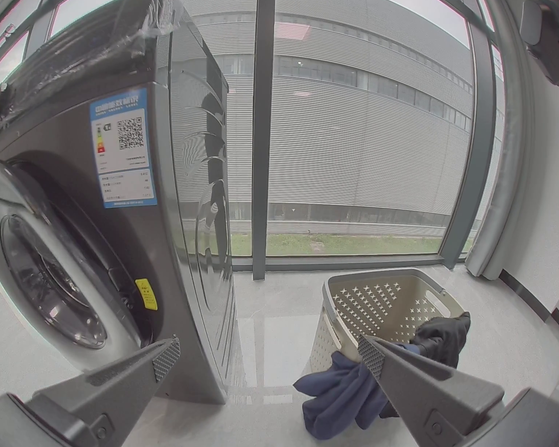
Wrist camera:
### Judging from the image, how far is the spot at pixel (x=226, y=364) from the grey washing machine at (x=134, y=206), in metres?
0.513 m

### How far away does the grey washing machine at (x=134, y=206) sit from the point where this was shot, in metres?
0.162 m

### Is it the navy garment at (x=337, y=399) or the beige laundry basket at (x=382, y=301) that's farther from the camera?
the beige laundry basket

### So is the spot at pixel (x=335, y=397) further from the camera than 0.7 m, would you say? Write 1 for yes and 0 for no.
0

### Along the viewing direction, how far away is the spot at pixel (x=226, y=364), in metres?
0.445 m

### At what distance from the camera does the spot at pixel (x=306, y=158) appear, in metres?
0.953 m

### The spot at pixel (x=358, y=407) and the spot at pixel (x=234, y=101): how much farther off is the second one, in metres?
0.502 m

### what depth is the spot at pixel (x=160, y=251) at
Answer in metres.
0.185 m

